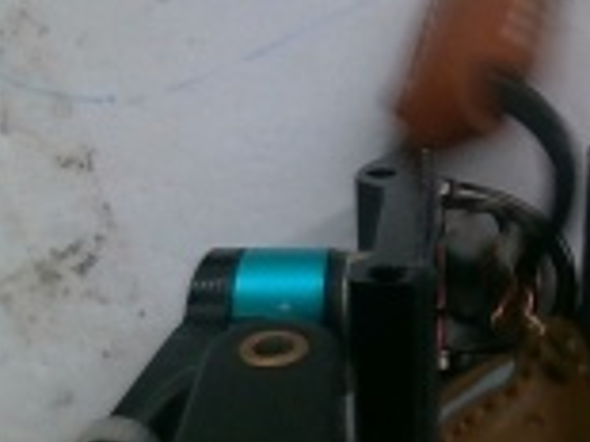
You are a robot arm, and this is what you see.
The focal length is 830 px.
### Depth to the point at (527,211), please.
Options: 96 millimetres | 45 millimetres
96 millimetres

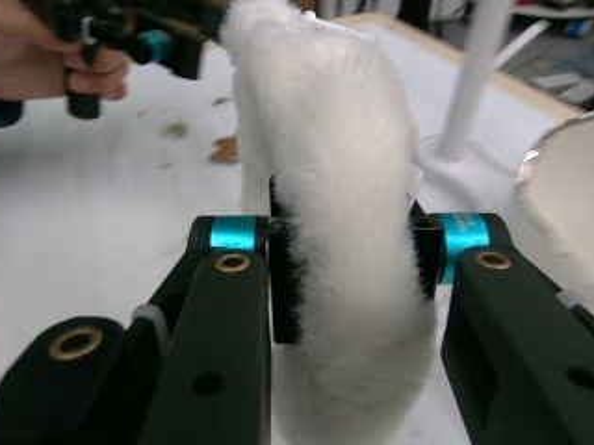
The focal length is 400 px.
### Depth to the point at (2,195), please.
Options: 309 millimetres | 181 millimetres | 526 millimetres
309 millimetres

